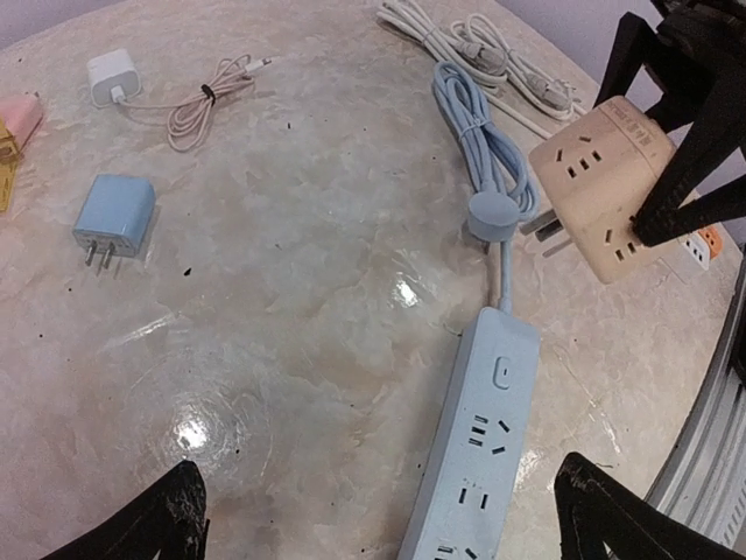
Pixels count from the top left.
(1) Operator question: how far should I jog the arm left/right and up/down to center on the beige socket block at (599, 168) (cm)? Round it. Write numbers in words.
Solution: nine centimetres right / six centimetres up
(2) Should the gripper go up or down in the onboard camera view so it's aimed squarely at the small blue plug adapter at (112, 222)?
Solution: up
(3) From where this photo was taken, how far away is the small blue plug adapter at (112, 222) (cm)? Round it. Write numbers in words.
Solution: twenty centimetres
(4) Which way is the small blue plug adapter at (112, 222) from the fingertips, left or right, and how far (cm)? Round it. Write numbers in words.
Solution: fifteen centimetres left
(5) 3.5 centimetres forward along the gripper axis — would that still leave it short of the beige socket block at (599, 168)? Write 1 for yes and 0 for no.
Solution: 1
